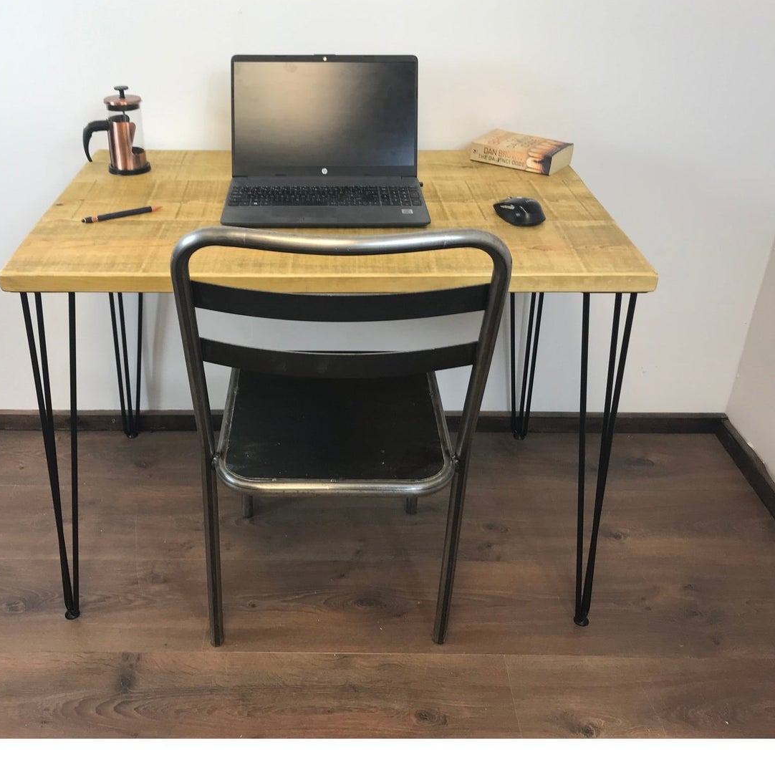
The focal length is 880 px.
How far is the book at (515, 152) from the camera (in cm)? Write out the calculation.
Endpoints: (471, 143), (571, 162)
True size ≈ 20.8 cm
Apparent size = sqrt((571 - 471)^2 + (162 - 143)^2) = 102 px
Distance = focal length * true size / apparent size = 880 * 20.8 / 102 = 179.5 cm
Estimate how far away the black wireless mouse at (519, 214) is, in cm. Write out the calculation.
Endpoints: (494, 212), (544, 212)
True size ≈ 8.7 cm
Apparent size = 544 - 494 = 50 px
Distance = focal length * true size / apparent size = 880 * 8.7 / 50 = 153.1 cm
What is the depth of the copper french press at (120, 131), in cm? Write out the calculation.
Endpoints: (118, 86), (118, 175)
True size ≈ 17.7 cm
Apparent size = 175 - 86 = 89 px
Distance = focal length * true size / apparent size = 880 * 17.7 / 89 = 175.0 cm
